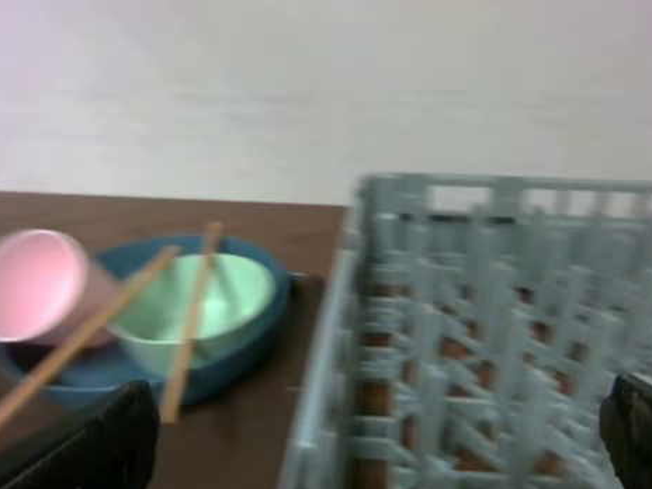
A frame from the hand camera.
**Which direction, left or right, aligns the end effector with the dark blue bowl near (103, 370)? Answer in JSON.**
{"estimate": "left"}

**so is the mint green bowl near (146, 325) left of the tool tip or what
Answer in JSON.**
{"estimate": true}

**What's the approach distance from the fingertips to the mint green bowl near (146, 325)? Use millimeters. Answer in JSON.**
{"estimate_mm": 233}

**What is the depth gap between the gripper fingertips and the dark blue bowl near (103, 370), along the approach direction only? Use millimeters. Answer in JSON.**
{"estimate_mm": 204}

